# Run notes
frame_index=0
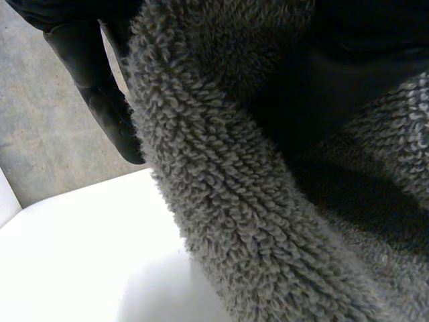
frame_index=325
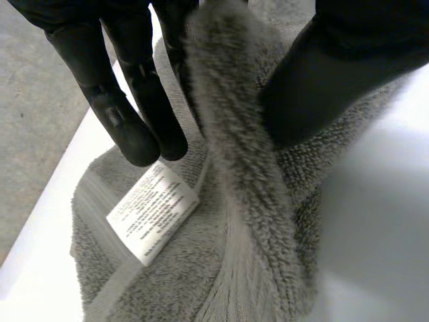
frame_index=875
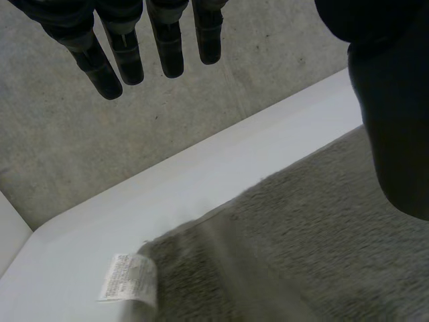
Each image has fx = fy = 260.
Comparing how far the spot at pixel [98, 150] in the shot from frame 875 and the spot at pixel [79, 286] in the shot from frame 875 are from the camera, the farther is the spot at pixel [98, 150] in the shot from frame 875.
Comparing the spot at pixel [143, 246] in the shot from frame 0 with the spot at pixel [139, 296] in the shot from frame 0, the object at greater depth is the spot at pixel [143, 246] in the shot from frame 0.
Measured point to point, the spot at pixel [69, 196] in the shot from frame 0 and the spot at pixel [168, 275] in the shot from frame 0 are 429mm apart.
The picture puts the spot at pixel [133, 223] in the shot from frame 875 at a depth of 380mm.
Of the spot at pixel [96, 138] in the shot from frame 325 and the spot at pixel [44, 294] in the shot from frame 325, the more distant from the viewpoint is the spot at pixel [96, 138] in the shot from frame 325.
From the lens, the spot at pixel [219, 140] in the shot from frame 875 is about 604mm away.
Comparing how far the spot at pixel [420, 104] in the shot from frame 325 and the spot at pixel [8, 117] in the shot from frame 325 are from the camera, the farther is the spot at pixel [8, 117] in the shot from frame 325.
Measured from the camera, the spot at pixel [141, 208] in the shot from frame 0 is 388mm away.
